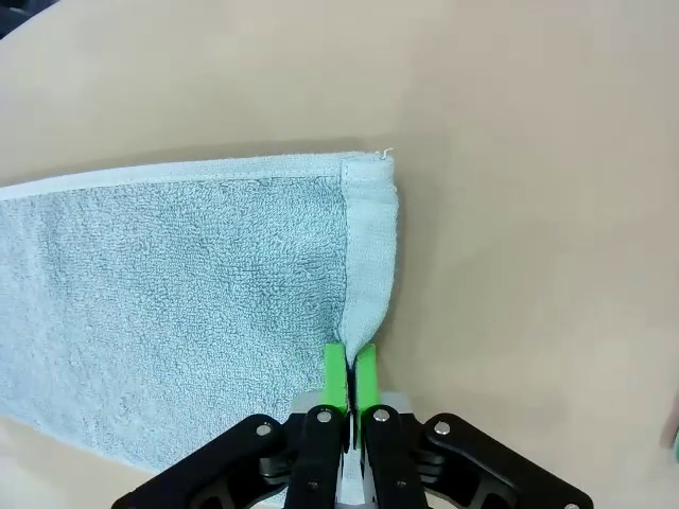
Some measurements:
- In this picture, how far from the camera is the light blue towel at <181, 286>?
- 14.7 cm
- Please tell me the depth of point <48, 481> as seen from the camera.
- 24.7 cm
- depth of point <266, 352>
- 14.9 cm
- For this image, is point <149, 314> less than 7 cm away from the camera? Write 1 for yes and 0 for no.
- 0
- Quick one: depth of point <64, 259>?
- 15.3 cm
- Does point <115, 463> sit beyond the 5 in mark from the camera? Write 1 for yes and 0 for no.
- 1
